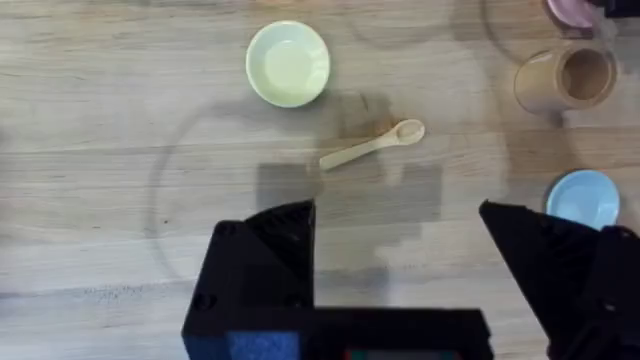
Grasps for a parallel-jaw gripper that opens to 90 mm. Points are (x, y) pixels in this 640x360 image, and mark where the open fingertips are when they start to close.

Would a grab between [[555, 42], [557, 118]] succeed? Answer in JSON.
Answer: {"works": true}

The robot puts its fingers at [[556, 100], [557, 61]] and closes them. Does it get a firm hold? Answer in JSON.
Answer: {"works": false, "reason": "too_narrow"}

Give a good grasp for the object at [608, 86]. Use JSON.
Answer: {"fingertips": [[554, 38], [565, 121]]}

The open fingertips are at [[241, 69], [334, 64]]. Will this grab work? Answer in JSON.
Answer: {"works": true}

